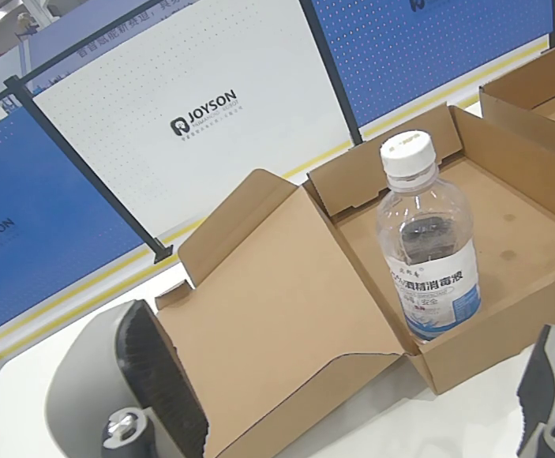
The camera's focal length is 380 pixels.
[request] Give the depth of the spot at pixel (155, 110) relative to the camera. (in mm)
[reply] 2367
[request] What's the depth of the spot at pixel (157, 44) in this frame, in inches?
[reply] 88.0
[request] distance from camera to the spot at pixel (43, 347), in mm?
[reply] 640
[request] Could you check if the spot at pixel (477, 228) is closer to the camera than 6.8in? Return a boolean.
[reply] false
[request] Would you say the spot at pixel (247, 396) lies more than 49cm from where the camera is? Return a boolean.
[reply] false
